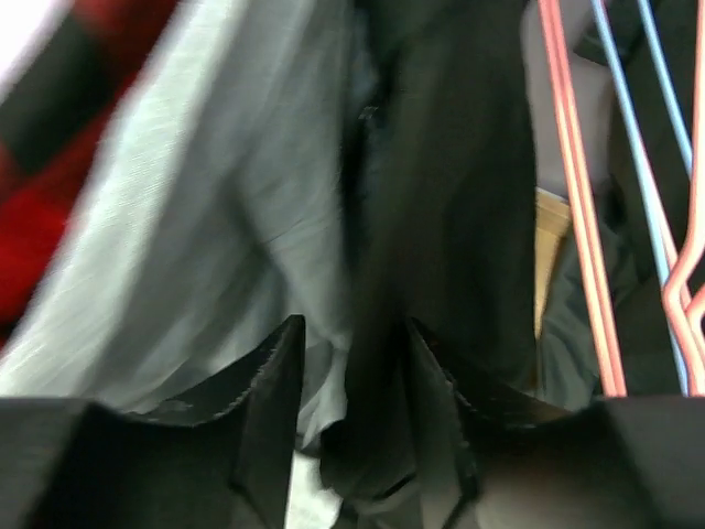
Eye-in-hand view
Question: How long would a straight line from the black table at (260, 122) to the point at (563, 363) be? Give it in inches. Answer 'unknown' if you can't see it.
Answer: unknown

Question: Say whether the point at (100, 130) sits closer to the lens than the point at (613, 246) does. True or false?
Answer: True.

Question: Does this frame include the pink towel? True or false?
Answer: False.

